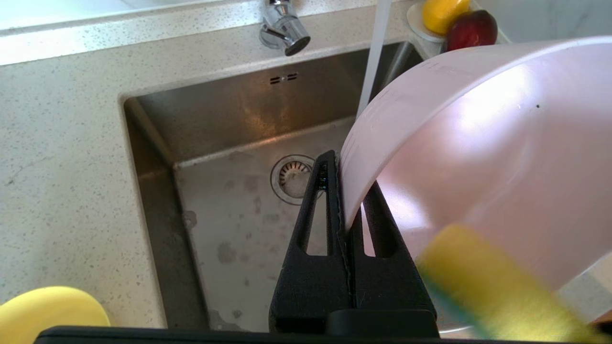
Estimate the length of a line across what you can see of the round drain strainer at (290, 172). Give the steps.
Real size ≈ 9.7 cm
Edges: (283, 200), (296, 154)
Apparent size = √((296 - 283)² + (200 - 154)²) = 48 px
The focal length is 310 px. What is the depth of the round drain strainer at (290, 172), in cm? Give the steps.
Distance from the camera = focal length × real size / apparent size = 310 × 9.7 / 48 = 62.6 cm
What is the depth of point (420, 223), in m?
0.18
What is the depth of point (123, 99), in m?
0.42
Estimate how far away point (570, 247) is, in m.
0.15
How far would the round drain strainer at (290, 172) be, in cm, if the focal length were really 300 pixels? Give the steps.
Distance from the camera = focal length × real size / apparent size = 300 × 9.7 / 48 = 60.6 cm
